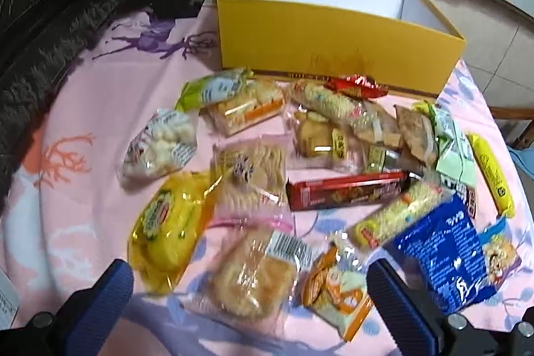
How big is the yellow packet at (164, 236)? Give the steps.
Physical span ≈ 10.7 cm
Edge pixels: (143, 281), (196, 172)
Apparent span = √((196 − 143)² + (281 − 172)²) = 121 px
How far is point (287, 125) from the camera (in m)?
0.328
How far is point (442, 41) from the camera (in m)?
0.264
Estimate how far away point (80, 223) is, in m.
0.258
